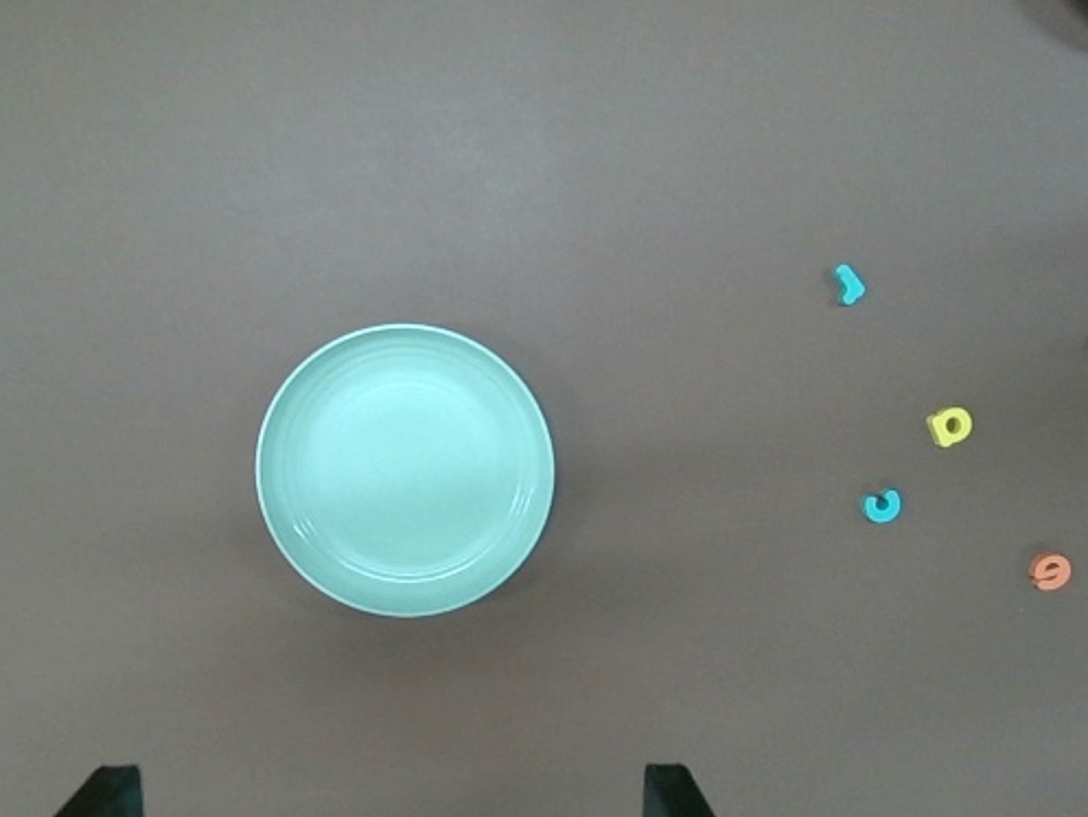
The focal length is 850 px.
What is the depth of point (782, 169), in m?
0.553
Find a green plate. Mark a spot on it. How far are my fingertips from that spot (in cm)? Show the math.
Where the fingertips would meet: pixel (395, 783), depth ≈ 16.4 cm
Green plate: pixel (406, 472), depth ≈ 58.2 cm
Forward = object depth − fingertip depth = 58.2 − 16.4 = 41.8 cm
Right of the fingertips ≈ -1.9 cm
Down from the fingertips ≈ -5.6 cm
Straight-line distance = √(forward² + right² + down²) = √(41.8² + (-1.9)² + (-5.6)²) = 42.2 cm
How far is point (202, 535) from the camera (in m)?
0.594
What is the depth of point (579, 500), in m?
0.591
